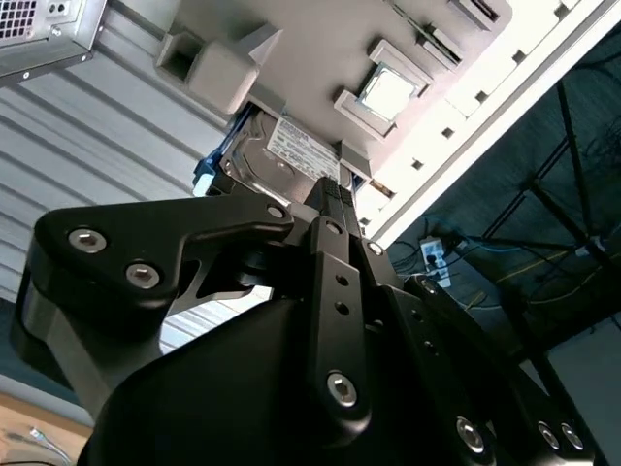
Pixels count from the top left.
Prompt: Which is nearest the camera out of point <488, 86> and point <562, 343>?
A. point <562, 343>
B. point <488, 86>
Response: B. point <488, 86>

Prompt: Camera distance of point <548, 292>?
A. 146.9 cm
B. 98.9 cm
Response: A. 146.9 cm

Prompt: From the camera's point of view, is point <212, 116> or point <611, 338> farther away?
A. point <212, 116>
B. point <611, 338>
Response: B. point <611, 338>

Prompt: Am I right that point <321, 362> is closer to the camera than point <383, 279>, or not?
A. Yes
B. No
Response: A. Yes

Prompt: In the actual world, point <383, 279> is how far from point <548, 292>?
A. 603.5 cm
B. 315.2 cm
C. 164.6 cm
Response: C. 164.6 cm

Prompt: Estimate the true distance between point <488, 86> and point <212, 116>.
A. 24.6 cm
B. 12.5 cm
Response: A. 24.6 cm

